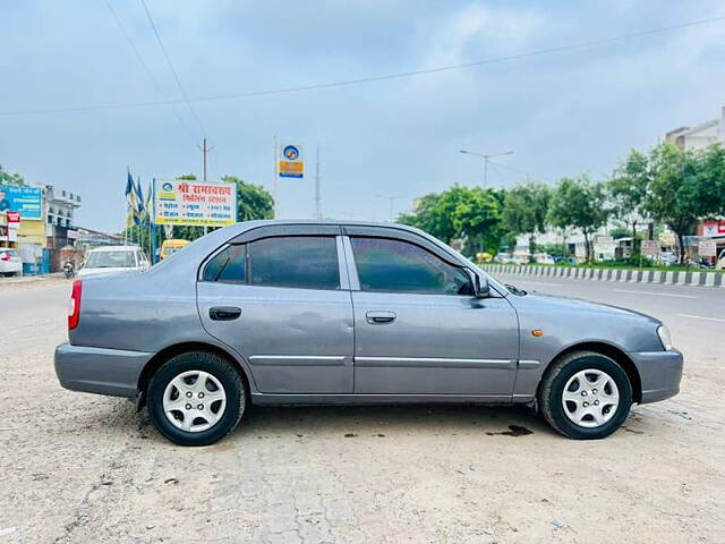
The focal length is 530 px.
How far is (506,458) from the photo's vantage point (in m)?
3.48

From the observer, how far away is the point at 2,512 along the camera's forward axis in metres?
2.75

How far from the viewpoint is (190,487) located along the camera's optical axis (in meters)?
3.05

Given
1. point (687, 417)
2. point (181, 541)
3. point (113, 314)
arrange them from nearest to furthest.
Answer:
point (181, 541) < point (113, 314) < point (687, 417)

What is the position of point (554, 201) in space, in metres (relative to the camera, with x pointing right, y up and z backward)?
(12.94, 4.77, -35.47)

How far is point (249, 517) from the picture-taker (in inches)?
107

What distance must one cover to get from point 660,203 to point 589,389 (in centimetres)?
2803

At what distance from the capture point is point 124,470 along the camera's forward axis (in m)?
3.27

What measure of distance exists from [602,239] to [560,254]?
20635 mm

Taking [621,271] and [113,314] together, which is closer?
[113,314]

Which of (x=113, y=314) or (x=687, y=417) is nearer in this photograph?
(x=113, y=314)

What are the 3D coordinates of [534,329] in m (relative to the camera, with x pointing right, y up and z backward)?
(1.22, -0.41, -3.75)

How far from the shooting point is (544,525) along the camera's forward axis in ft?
8.77

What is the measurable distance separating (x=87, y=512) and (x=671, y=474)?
11.2 feet

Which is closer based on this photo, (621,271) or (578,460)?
(578,460)

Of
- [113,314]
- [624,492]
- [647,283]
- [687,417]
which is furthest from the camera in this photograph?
[647,283]

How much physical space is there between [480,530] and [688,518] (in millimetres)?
1119

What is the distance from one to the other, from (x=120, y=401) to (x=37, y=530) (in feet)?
7.29

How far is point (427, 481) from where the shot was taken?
10.3 feet

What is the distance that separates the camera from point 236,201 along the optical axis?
2838 centimetres

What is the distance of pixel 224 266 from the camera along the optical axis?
12.5 feet

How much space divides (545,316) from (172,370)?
2.65 metres

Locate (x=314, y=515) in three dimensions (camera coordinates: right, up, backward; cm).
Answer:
(-25, -127, -275)
